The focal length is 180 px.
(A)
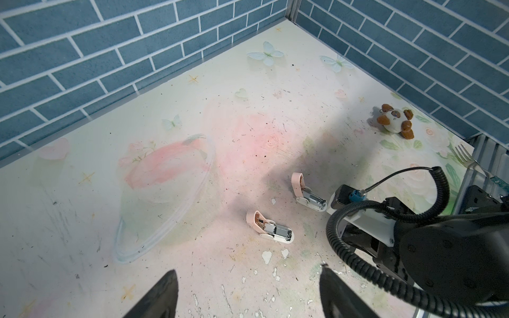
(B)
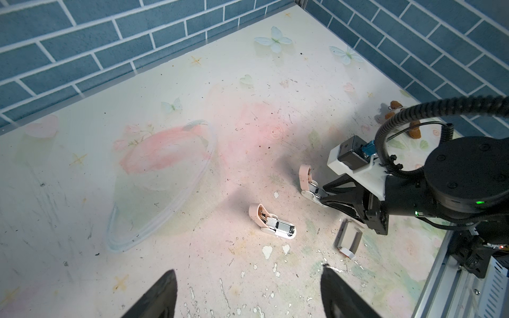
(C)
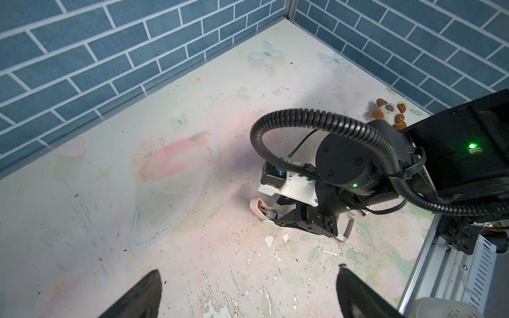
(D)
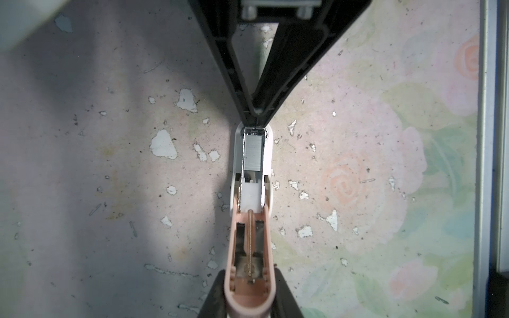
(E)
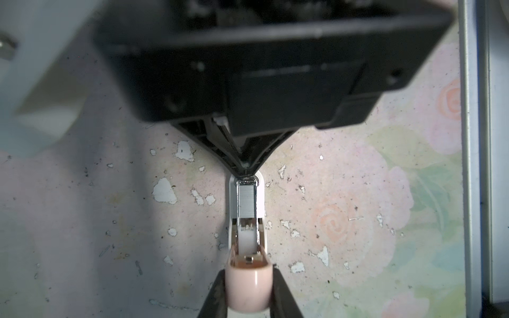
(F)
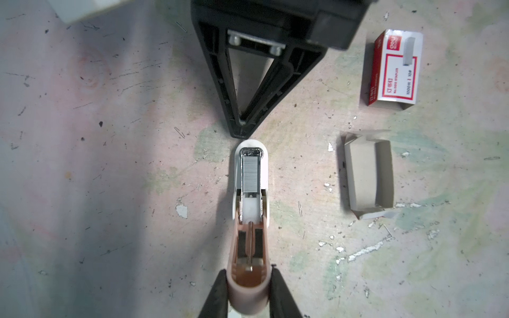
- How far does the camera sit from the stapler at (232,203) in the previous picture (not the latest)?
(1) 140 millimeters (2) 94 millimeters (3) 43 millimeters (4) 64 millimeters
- 1
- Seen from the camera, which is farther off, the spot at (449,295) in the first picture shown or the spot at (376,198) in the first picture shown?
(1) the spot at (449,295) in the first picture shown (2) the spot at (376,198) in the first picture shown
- 2
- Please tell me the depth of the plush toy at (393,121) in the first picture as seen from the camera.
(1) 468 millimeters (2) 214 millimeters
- 1
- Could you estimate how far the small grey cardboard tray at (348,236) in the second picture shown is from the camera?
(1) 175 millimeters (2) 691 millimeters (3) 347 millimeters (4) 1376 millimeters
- 3
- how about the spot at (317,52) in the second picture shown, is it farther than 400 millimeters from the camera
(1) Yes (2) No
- 1
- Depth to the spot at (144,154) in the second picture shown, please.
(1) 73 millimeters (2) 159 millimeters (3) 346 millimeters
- 3
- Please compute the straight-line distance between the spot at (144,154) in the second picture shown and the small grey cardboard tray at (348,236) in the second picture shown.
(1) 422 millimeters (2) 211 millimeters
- 1
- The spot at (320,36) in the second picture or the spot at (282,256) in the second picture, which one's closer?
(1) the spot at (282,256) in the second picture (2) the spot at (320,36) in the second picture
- 1
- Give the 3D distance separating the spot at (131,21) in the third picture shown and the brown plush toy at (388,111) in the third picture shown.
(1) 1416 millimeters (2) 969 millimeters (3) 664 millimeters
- 3
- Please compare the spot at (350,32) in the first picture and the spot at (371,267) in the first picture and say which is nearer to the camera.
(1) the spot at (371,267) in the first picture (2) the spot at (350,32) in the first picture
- 1
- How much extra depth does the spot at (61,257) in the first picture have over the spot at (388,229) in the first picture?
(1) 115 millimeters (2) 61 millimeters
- 2
